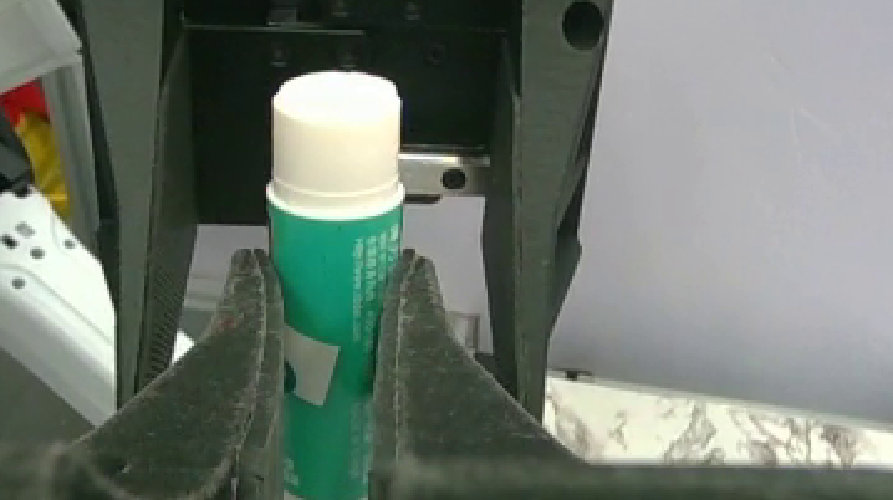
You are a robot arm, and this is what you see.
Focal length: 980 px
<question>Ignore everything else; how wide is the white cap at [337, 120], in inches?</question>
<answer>About 0.6 in</answer>
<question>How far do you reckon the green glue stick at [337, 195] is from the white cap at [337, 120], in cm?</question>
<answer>About 1.0 cm</answer>
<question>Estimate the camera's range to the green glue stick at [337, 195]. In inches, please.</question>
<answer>About 5.0 in</answer>
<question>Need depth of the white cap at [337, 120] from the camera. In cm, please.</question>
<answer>About 12.5 cm</answer>
